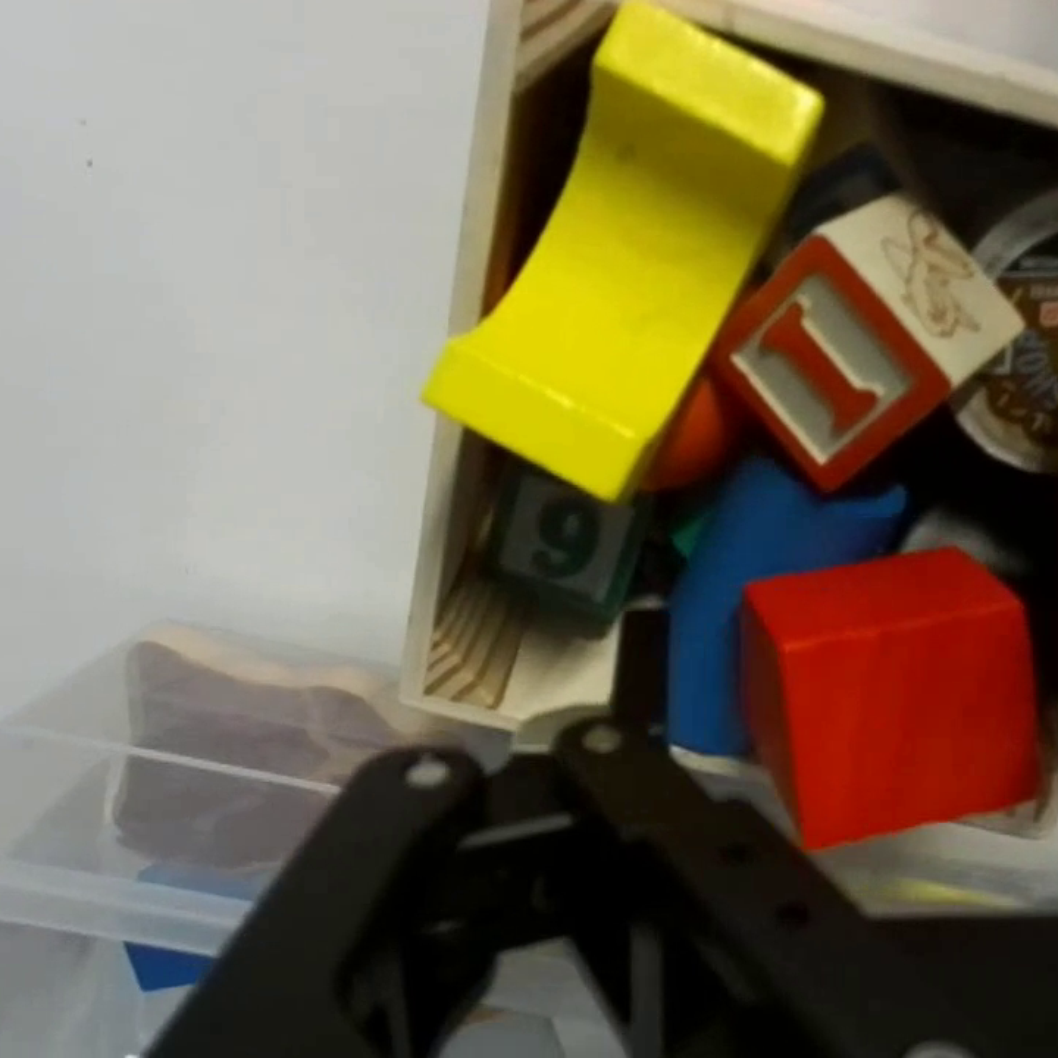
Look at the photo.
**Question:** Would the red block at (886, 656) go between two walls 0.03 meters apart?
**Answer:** no

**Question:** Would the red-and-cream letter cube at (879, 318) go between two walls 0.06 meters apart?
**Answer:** yes

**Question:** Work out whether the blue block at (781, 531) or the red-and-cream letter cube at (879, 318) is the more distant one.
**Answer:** the blue block

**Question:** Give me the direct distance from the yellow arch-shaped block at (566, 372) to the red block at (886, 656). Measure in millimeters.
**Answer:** 63 millimeters

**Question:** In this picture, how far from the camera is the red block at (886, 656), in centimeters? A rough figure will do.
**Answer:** 16 centimeters

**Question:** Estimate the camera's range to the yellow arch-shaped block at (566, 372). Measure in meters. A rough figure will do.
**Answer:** 0.15 meters

